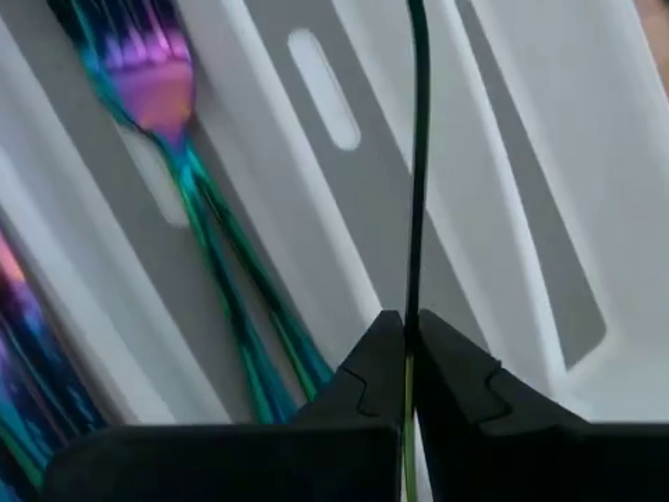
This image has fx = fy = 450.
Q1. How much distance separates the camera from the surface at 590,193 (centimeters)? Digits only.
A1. 18.2

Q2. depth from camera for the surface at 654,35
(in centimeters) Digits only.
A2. 21.5

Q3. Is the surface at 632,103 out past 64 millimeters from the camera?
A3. yes

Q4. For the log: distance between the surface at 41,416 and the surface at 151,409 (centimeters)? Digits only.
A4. 2.7

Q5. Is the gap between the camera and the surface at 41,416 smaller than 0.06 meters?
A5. no

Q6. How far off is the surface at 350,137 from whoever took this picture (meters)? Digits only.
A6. 0.161

